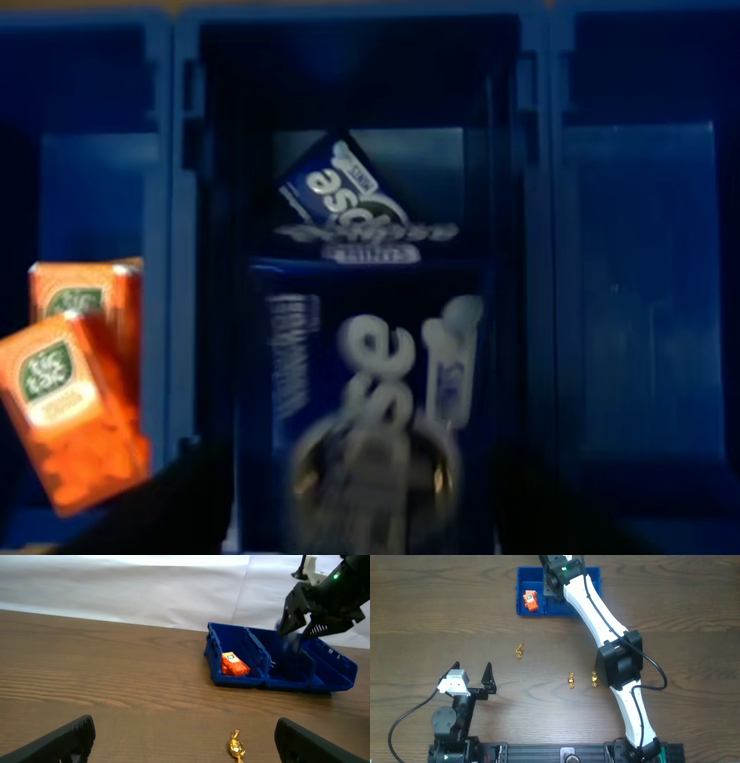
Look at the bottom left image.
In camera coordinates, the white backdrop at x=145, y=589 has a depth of 55 cm.
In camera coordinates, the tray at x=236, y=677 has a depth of 38 cm.
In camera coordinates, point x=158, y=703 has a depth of 33 cm.
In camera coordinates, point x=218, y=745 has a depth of 28 cm.
